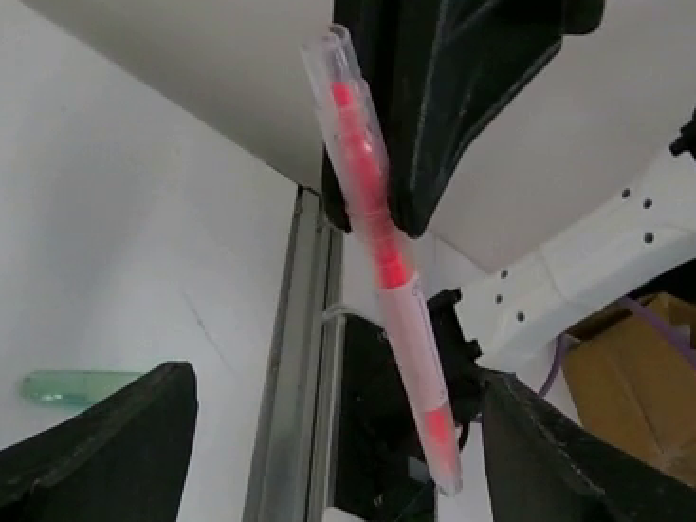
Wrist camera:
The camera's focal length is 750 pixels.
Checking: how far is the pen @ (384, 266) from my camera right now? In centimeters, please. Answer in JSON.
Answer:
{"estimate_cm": 14.5}
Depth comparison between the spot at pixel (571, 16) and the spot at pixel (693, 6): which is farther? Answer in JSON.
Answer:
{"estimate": "spot at pixel (693, 6)"}
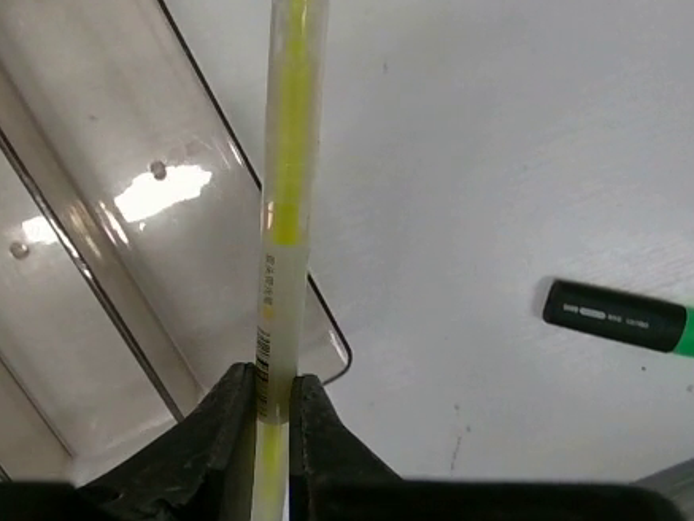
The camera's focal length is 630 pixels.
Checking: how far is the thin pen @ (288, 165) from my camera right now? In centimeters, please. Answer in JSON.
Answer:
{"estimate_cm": 12.0}
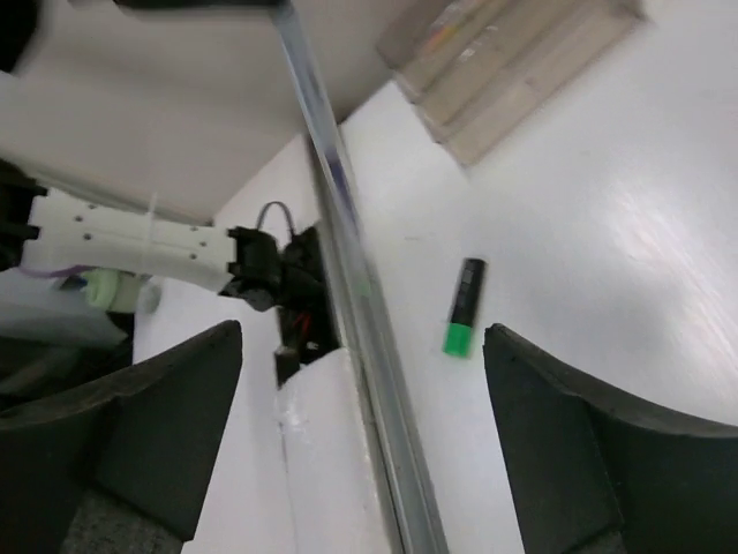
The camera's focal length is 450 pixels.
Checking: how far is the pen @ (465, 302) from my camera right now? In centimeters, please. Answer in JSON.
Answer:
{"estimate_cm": 47.0}
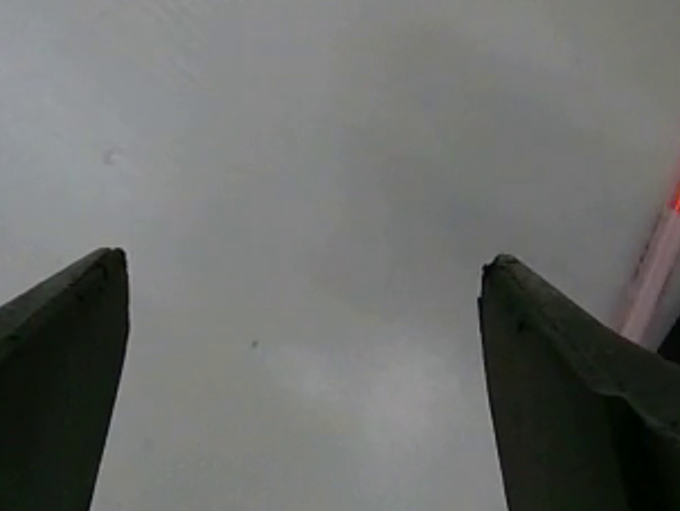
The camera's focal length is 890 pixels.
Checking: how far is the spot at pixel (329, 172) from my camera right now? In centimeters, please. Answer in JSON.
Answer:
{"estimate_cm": 28.1}
